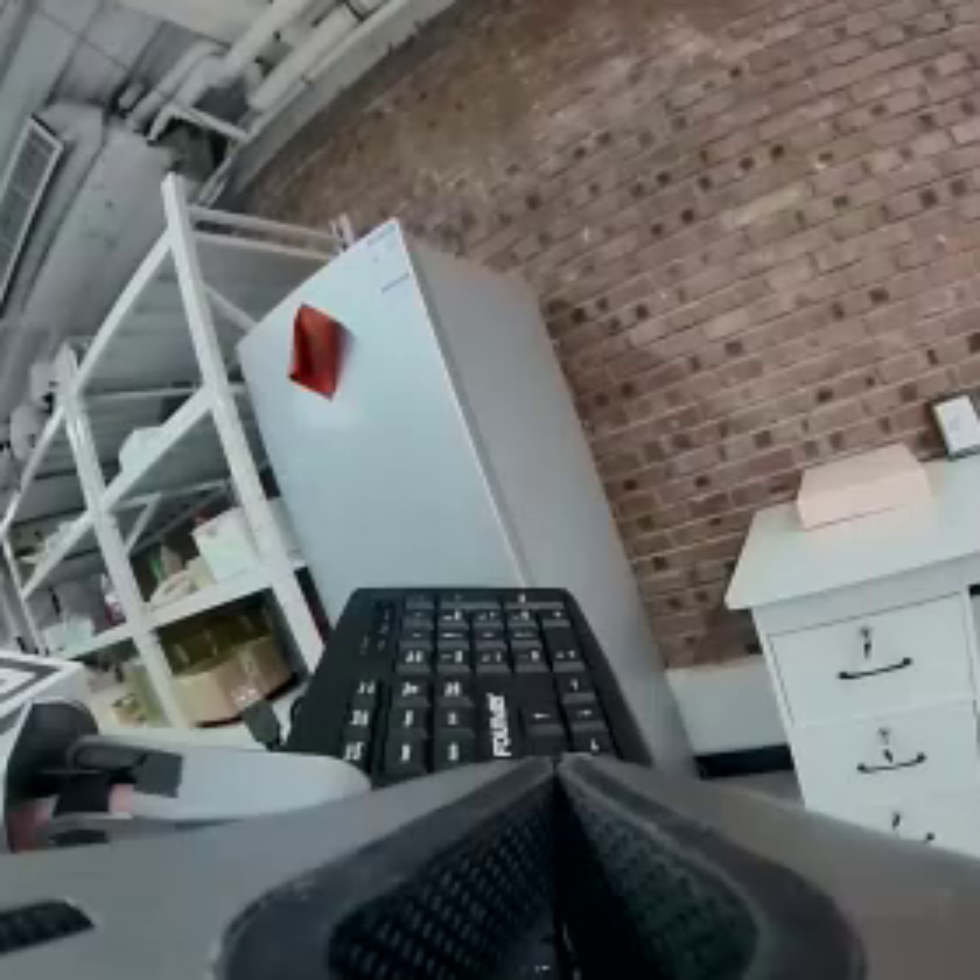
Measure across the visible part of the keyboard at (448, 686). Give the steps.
Actual span ≈ 14.7 cm
Opposite edges: (309, 686), (614, 686)
Apparent span = 614 - 309 = 305 px
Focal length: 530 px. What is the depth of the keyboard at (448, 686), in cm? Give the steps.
Depth = focal length * actual span / apparent span = 530 * 14.7 / 305 = 25.5 cm
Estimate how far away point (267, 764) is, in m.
0.152
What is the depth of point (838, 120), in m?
1.023
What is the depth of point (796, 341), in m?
1.182
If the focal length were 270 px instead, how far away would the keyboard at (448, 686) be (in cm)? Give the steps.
Depth = focal length * actual span / apparent span = 270 * 14.7 / 305 = 13.0 cm
